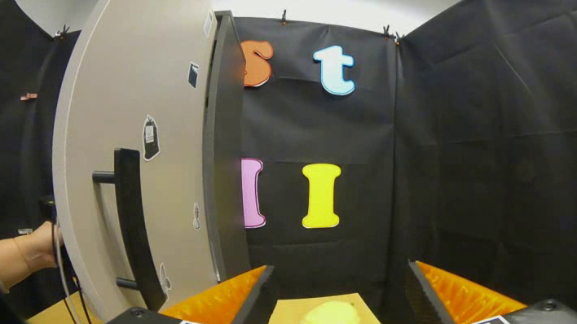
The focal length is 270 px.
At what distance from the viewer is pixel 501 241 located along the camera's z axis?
527mm

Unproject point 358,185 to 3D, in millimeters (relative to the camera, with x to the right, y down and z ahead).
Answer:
(312, 120, 1130)

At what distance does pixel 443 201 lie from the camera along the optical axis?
2.697 feet

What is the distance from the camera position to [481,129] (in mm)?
635

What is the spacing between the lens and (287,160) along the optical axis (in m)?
1.08

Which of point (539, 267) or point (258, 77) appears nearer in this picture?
point (539, 267)

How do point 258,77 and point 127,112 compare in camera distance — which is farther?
point 258,77

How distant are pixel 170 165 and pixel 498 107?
2.649ft

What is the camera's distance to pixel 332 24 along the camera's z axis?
3.733ft

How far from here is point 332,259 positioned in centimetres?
111.9

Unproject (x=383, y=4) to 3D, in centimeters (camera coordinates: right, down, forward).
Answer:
(60.9, -126.1, 142.7)

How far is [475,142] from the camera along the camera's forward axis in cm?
66.3

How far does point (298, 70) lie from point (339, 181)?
22.93 inches

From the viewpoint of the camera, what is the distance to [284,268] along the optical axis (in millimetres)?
1092

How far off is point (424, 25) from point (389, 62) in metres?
0.30

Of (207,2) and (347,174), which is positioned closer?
(207,2)

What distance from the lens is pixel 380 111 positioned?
113.9cm

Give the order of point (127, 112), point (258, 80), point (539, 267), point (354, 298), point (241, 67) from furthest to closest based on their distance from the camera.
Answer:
point (258, 80) → point (354, 298) → point (241, 67) → point (539, 267) → point (127, 112)

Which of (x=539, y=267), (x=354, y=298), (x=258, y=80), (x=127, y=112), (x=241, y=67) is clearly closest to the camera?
(x=127, y=112)

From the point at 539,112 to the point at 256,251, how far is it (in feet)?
3.83

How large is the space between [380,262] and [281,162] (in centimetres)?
74.1

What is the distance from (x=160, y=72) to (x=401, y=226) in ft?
3.75

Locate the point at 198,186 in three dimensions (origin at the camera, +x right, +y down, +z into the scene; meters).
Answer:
(-0.159, 0.050, 0.439)
